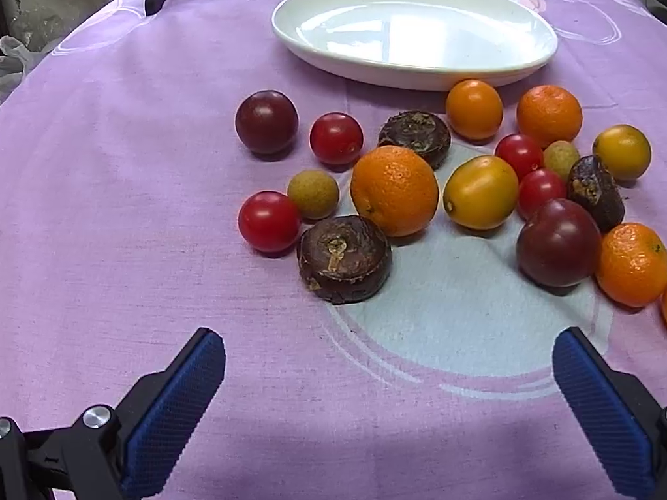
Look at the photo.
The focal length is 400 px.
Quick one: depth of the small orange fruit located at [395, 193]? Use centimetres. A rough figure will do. 18 centimetres
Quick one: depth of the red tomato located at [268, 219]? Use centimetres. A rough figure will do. 18 centimetres
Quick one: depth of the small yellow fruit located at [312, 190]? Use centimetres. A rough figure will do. 20 centimetres
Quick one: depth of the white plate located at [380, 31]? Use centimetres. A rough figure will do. 36 centimetres
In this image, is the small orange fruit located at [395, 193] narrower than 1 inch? no
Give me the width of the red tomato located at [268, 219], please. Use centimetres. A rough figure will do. 3 centimetres
